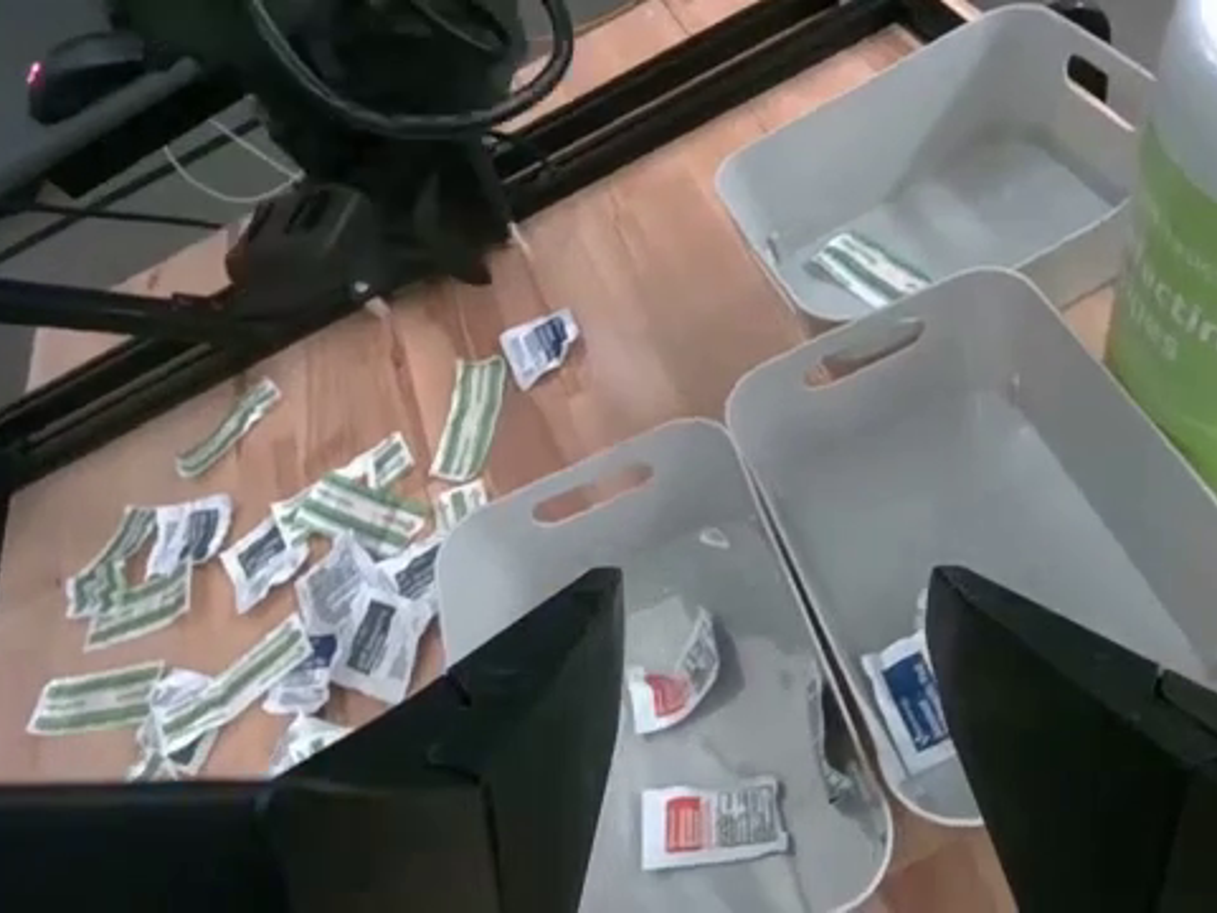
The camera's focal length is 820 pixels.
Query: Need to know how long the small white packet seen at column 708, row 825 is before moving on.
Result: 0.059 metres.
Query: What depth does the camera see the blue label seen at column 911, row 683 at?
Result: 0.329 metres.
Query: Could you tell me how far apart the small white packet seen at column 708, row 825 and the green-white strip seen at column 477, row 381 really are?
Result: 0.301 metres.
